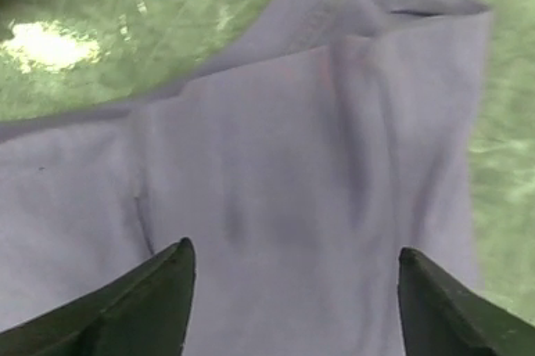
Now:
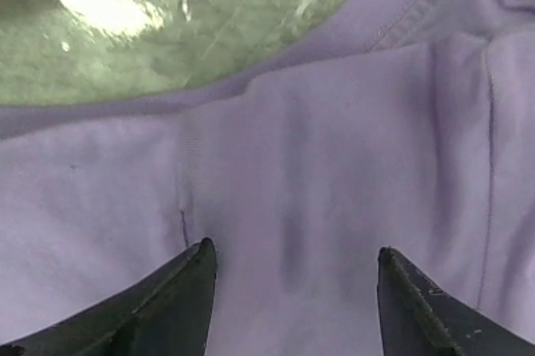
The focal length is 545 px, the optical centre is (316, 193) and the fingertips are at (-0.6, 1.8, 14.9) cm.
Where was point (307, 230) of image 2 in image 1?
[245, 208]
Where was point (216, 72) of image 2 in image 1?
[155, 82]
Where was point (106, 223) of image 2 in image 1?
[72, 215]
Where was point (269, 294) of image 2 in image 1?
[218, 265]
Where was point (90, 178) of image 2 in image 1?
[56, 176]
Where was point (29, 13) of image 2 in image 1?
out of view
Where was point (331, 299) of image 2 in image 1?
[271, 264]
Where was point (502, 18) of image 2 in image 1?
[385, 20]
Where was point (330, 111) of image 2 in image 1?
[253, 106]
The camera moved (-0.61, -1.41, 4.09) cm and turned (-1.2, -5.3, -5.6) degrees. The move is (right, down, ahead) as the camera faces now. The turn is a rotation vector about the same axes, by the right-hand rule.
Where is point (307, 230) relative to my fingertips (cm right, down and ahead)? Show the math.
Same point in image 1: (245, 208)
Lens distortion: small
Without the rotation = (245, 208) rotated by (1.2, 5.3, 5.6) degrees = (295, 192)
Parallax in y = 192 − 230 = -38 px
Pixels from centre = 192 − 193 = -1 px
Depth = (focal length × move down − pixels from centre × move ahead) / parallax = (545 × (-1.41) − (-1) × 4.09) / (-38) = (-768.45 − (-4.09)) / (-38) = -764.36 / (-38) = 20.1 cm
Right of the camera = (x − centre x) × depth / focal length = (307 − 316) × 20.1 / 545 = -0.3 cm
Down from the camera = (y − centre y) × depth / focal length = (230 − 193) × 20.1 / 545 = 1.4 cm
Offset = (right, down, depth) − fingertips = (-0.3, 1.4, 20.1) − (-0.6, 1.8, 14.9) = (0.3, -0.4, 5.2) cm
Would closing now pinch that exact spot? no
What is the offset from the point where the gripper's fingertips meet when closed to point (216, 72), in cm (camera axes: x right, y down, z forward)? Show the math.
Same point in image 1: (155, 82)
Lens distortion: small
Without the rotation = (155, 82) rotated by (1.2, 5.3, 5.6) degrees = (220, 60)
Parallax in y = 60 − 72 = -12 px
Pixels from centre = 60 − 193 = -133 px
Depth = (focal length × move down − pixels from centre × move ahead) / parallax = (545 × (-1.41) − (-133) × 4.09) / (-12) = (-768.45 − (-543.97)) / (-12) = -224.48 / (-12) = 18.7 cm
Right of the camera = (x − centre x) × depth / focal length = (216 − 316) × 18.7 / 545 = -3.4 cm
Down from the camera = (y − centre y) × depth / focal length = (72 − 193) × 18.7 / 545 = -4.2 cm
Offset = (right, down, depth) − fingertips = (-3.4, -4.2, 18.7) − (-0.6, 1.8, 14.9) = (-2.8, -6.0, 3.8) cm
Would closing now pinch that exact spot? no
